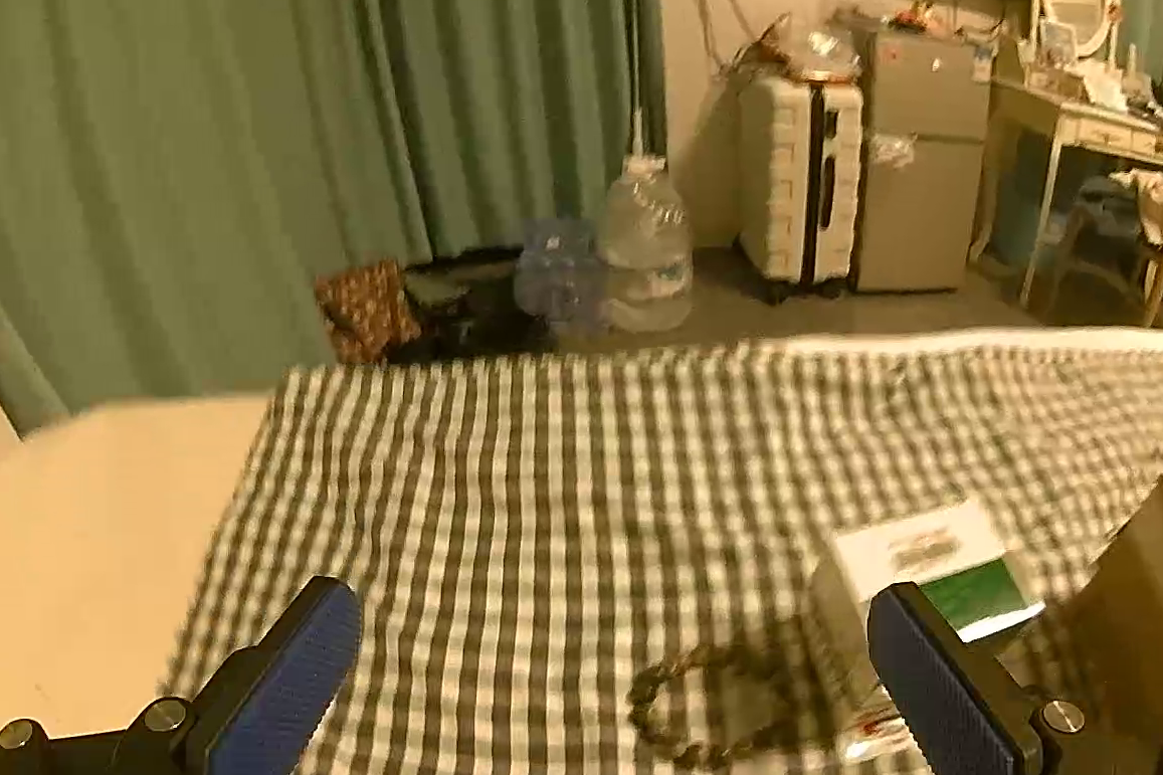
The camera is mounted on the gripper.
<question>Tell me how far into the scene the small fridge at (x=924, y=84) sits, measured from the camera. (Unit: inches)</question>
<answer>about 52.4 inches</answer>
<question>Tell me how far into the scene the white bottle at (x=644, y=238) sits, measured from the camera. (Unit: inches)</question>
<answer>about 56.9 inches</answer>
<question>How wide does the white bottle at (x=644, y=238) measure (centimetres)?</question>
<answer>about 21.0 centimetres</answer>
